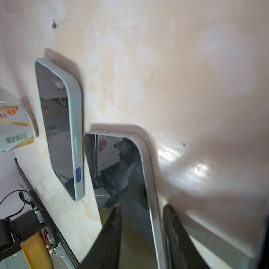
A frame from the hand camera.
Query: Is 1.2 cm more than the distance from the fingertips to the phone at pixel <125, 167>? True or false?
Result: False.
